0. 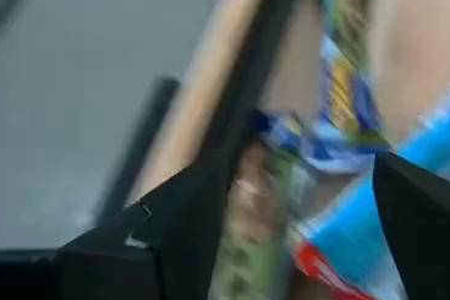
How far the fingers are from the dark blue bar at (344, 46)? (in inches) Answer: 3.6 inches
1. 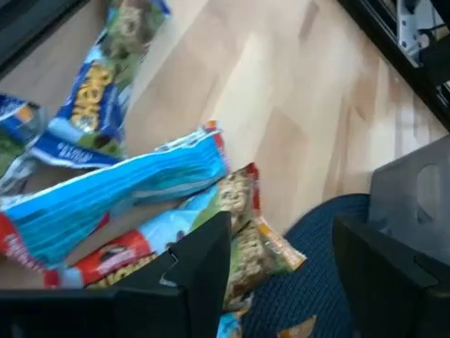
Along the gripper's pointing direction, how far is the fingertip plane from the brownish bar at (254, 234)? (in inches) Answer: 2.4 inches
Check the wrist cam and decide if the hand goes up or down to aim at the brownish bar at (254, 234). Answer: Down
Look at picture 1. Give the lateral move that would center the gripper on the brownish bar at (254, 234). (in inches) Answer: Left 0.4 inches
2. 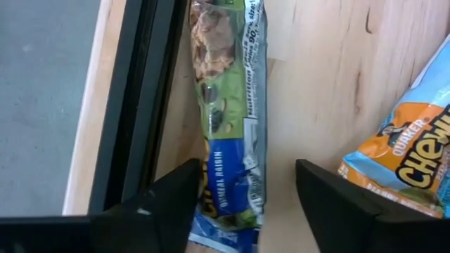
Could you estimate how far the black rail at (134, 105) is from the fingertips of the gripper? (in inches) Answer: 2.3 inches
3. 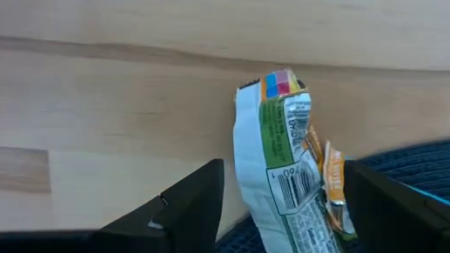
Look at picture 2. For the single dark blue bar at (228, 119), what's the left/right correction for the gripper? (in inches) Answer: Left 0.4 inches
